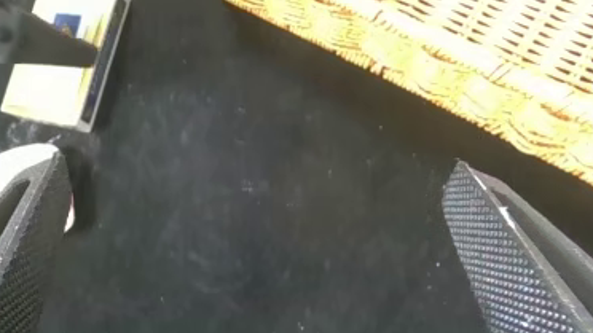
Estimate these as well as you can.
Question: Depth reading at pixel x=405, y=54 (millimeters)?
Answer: 268

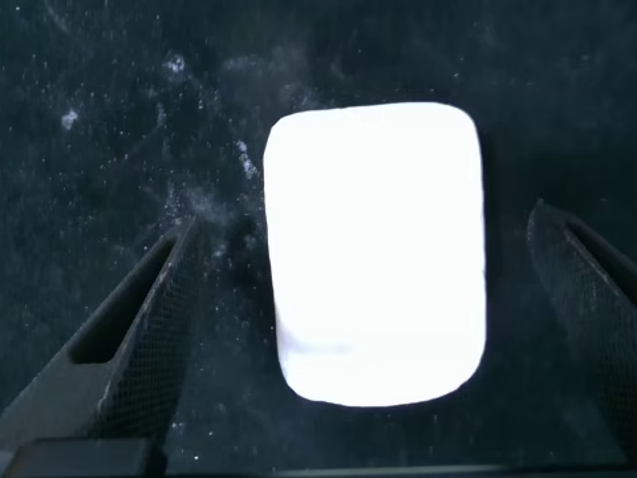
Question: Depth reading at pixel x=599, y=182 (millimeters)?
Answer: 138

